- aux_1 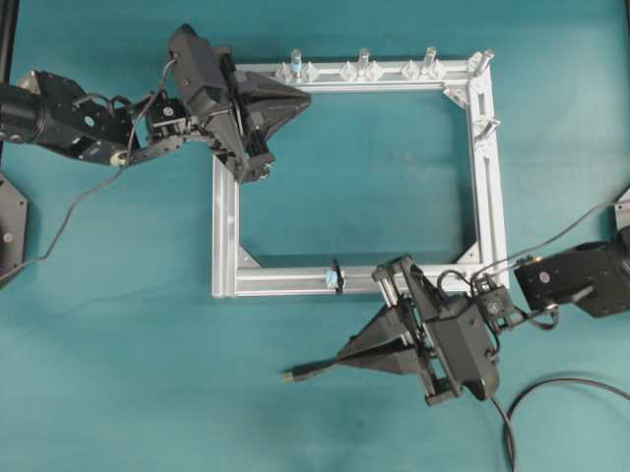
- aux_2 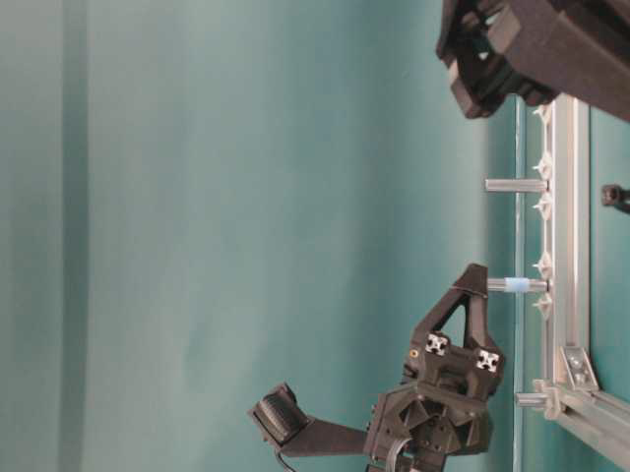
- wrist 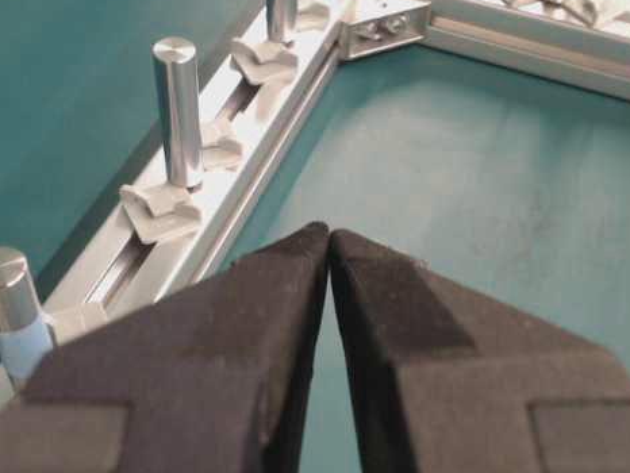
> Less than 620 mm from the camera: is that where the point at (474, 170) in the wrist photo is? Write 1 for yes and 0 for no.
1
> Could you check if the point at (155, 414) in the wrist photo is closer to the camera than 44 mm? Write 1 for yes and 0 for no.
0
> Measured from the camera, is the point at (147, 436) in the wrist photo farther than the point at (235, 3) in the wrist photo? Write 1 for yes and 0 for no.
0
